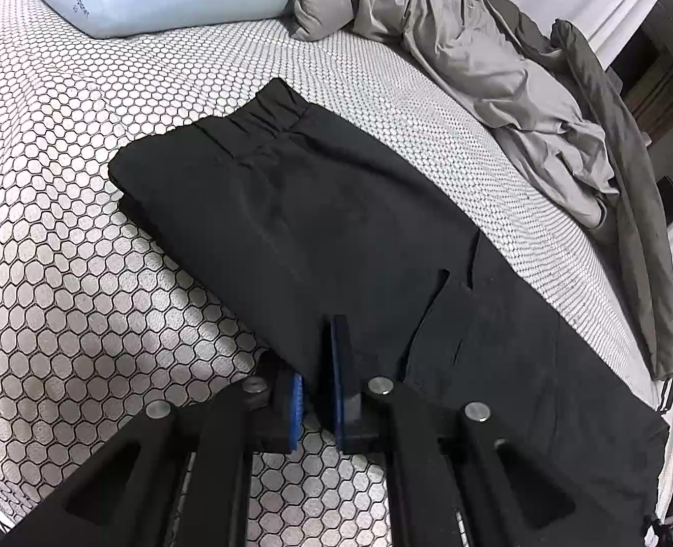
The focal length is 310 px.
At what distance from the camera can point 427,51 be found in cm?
49.6

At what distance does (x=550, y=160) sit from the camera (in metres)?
0.50

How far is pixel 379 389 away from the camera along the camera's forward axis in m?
0.09

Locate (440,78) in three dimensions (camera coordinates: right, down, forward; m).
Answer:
(0.217, -0.389, 0.524)

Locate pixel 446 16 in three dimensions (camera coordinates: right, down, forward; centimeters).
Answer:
(23.7, -52.1, 45.8)

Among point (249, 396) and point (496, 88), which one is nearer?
point (249, 396)

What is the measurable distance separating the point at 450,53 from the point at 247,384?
0.66 metres

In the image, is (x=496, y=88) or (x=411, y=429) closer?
(x=411, y=429)

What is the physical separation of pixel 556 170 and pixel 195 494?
70.1cm

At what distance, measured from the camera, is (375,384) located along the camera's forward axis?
9.1 centimetres

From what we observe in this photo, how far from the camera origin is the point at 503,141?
540 mm

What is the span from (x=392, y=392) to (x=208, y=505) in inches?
2.33

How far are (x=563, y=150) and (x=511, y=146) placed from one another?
121mm

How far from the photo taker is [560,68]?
2.046 ft

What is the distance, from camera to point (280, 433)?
7.4 centimetres

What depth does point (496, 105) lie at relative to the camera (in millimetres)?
507

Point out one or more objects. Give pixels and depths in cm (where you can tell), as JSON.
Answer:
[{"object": "crumpled grey duvet", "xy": [483, 40], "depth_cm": 48.7}, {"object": "elastic waistband", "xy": [269, 114]}, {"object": "white honeycomb-patterned cover", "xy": [50, 279]}]

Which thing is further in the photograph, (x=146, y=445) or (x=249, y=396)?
(x=249, y=396)
